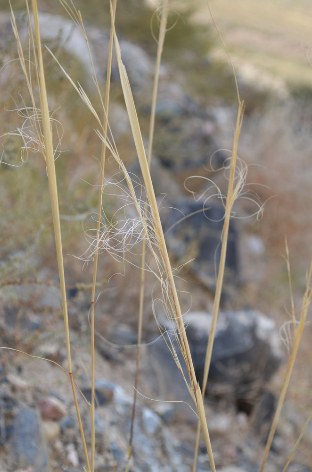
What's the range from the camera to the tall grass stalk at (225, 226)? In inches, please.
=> 19.4
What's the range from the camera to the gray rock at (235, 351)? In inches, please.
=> 41.0
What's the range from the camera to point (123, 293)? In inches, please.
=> 41.7
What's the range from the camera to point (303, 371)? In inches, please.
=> 48.7
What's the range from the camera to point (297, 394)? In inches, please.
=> 43.9
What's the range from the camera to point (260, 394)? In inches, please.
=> 42.1
